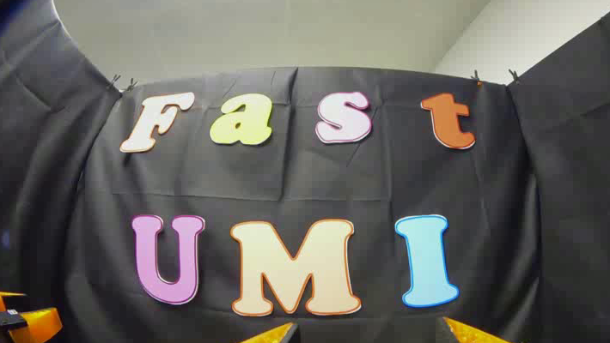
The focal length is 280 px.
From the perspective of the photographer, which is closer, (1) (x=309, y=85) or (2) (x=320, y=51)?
(1) (x=309, y=85)

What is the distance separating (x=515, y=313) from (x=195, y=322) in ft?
3.035

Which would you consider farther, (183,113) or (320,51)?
(320,51)

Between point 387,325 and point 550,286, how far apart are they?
56.0 cm

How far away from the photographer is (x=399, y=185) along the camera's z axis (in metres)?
0.681

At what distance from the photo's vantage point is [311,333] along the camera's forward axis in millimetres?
539

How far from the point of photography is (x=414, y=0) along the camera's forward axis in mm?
1444

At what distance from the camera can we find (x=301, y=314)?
0.556 meters

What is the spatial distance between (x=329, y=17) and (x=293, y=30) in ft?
0.944

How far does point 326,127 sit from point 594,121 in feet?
2.695

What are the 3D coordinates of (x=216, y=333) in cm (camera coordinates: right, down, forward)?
(-23.3, 40.8, 51.3)

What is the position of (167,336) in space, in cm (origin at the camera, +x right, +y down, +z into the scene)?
(-37.9, 43.3, 49.9)

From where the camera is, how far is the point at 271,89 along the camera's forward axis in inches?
32.01

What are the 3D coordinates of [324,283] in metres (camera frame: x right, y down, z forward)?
(0.036, 0.291, 0.582)

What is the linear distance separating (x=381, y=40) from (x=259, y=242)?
198.0 centimetres

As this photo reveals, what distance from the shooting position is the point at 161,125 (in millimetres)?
769

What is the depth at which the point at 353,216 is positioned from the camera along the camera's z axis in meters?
0.649

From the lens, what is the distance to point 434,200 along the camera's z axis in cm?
67.0

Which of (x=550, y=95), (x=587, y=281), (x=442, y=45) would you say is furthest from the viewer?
(x=442, y=45)

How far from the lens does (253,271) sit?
585mm

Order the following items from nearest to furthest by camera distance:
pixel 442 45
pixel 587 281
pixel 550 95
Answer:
pixel 587 281 < pixel 550 95 < pixel 442 45

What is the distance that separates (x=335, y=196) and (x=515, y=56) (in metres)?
1.270
